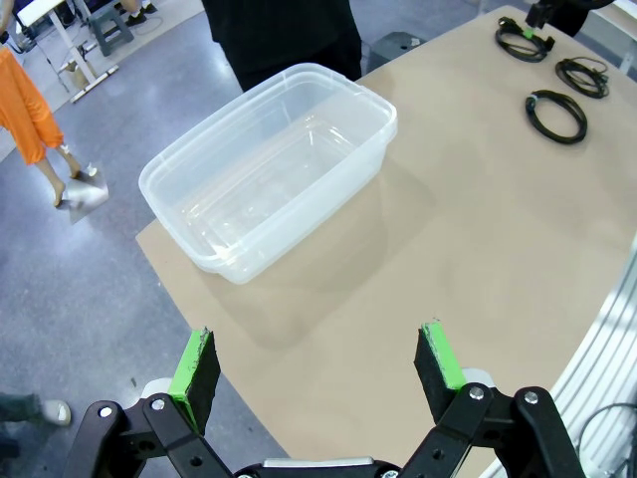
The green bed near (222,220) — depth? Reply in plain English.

No green bed in view, so I can't say.

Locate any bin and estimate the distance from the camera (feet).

(270,163), 1.9 feet

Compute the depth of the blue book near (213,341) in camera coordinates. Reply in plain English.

I can't spot any blue book.

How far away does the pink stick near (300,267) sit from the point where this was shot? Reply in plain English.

This image doesn't seem to have a pink stick in it.

